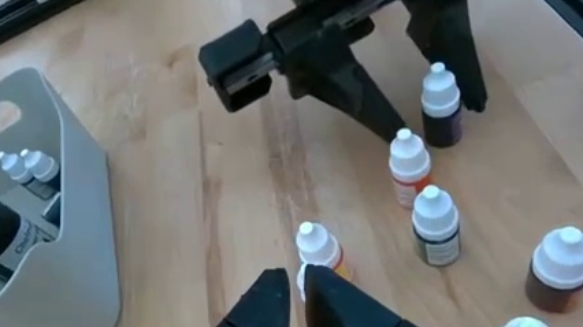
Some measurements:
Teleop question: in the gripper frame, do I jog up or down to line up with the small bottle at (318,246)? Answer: Down.
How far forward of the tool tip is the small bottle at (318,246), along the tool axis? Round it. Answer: Roughly 7 cm.
